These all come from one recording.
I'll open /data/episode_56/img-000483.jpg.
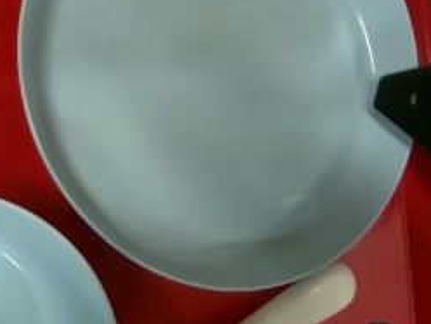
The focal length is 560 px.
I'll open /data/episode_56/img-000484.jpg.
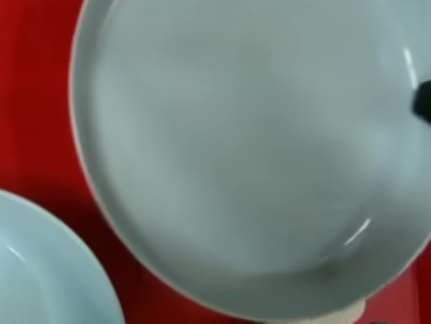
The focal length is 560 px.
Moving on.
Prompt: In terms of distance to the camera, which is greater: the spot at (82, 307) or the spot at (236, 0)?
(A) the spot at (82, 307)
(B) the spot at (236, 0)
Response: (B)

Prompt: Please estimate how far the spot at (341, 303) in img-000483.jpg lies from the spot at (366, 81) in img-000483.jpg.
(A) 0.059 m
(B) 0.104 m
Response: (B)

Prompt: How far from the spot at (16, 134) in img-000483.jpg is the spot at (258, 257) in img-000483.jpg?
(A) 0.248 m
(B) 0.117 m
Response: (B)

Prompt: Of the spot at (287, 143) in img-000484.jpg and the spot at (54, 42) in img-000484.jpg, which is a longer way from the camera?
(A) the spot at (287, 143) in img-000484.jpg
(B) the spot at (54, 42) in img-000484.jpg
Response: (A)

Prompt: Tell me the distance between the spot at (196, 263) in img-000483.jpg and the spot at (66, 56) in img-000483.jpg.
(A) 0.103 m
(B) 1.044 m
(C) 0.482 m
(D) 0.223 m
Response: (A)

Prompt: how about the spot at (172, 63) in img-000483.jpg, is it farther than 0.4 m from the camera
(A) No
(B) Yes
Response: (A)

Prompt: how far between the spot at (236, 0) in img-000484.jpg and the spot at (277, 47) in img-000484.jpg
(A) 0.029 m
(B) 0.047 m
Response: (A)

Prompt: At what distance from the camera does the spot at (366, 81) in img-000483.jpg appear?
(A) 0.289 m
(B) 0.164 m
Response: (A)

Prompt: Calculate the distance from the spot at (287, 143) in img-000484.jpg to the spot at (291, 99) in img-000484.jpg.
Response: 0.020 m.

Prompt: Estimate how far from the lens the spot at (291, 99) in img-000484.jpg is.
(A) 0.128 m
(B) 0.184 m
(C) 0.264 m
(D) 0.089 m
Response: (C)

